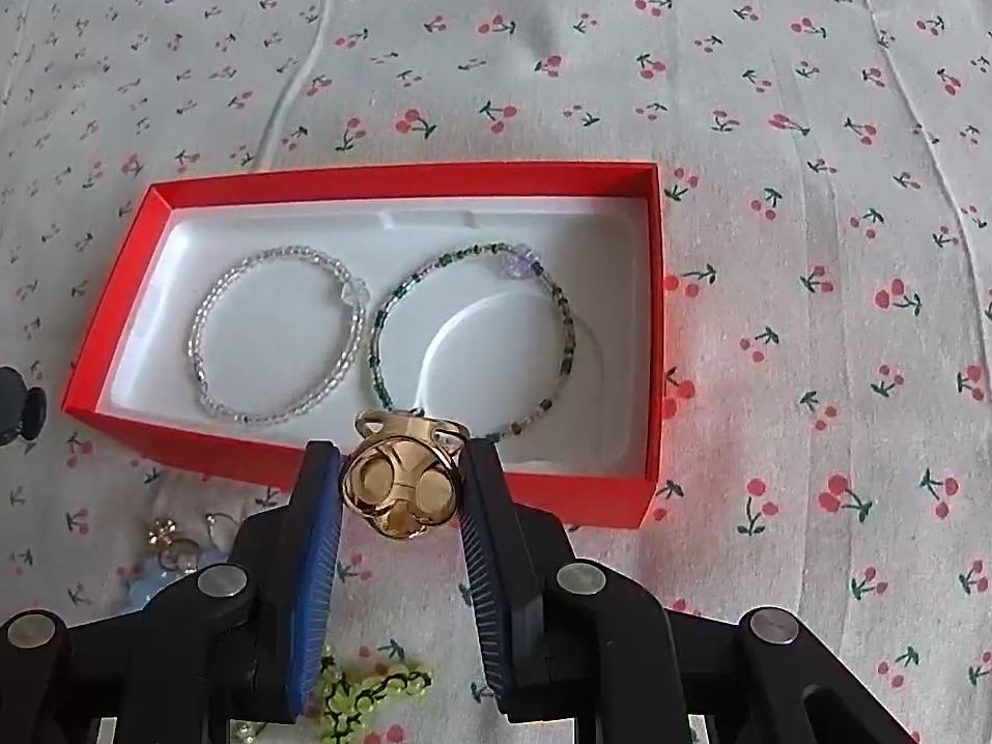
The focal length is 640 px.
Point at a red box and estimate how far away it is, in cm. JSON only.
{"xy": [592, 501], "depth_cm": 14.8}
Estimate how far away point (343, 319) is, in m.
0.20
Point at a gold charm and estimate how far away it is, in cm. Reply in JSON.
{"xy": [401, 482], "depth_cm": 11.6}
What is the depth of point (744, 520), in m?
0.16
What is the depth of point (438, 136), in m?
0.25
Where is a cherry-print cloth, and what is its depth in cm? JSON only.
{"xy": [926, 93], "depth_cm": 20.5}
